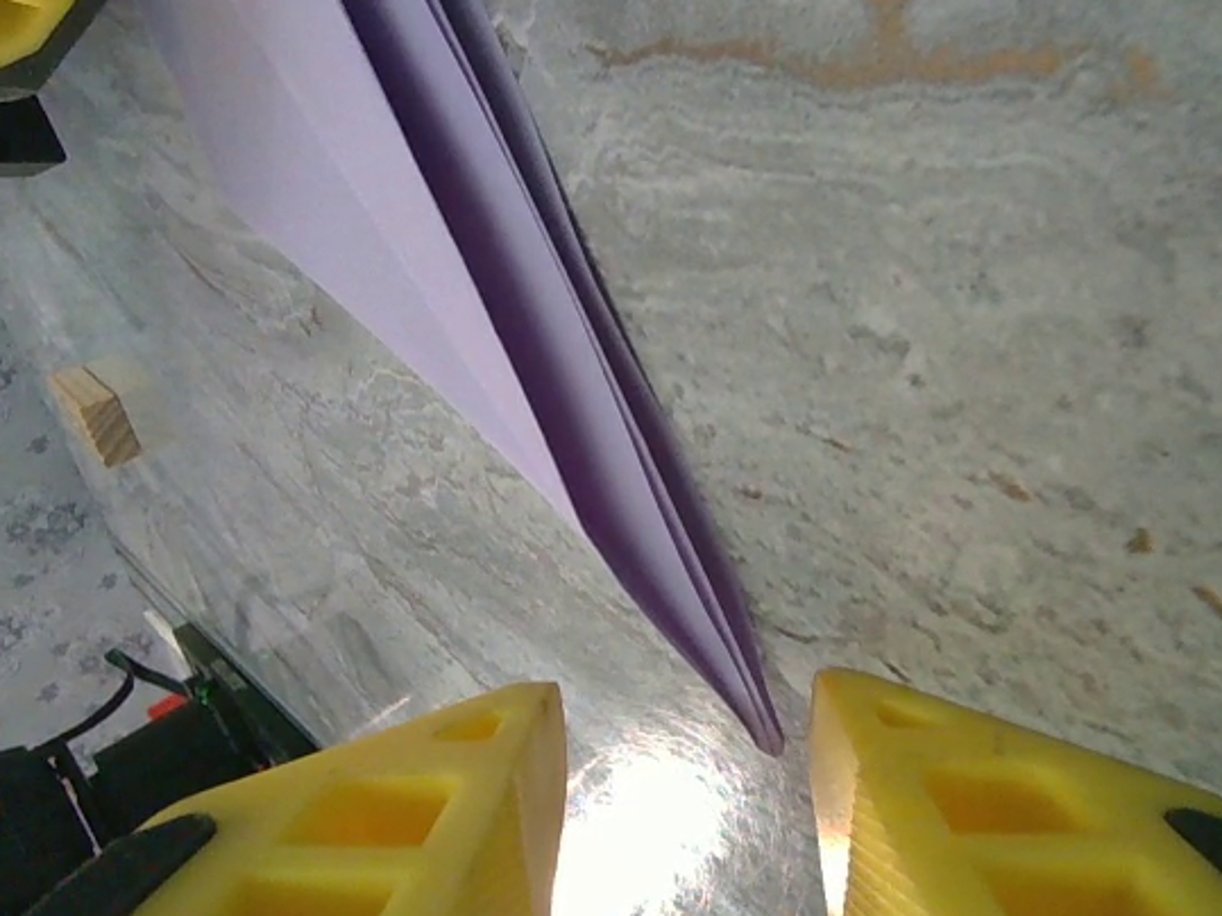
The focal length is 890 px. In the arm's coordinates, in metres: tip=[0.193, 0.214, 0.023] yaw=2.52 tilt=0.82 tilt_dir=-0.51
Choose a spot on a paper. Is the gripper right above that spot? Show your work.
Paper: pixel (386, 157)
Where the gripper would land: (756, 665)
Error right in the image ≈ -0.060 m
Error up in the image ≈ 0.047 m
Image right, in the arm's axes = (cos(yaw), sin(yaw)) = (cos(2.52), sin(2.52)) = (-0.813, 0.582)
Image up, in the arm's axes = (-sin(yaw), cos(yaw)) = (-0.582, -0.813)
Move = error right * image right + error up * image up = -0.060 * (-0.813, 0.582) + 0.047 * (-0.582, -0.813) = (0.021, -0.073) m
Goal = tip + move = (0.193, 0.214) + (0.021, -0.073) = (0.214, 0.141) m
Length of the move = sqrt(0.021^2 + (-0.073)^2) = 0.076 m
Lined up (within 0.02 m)? 0.076 >= 0.02, so no
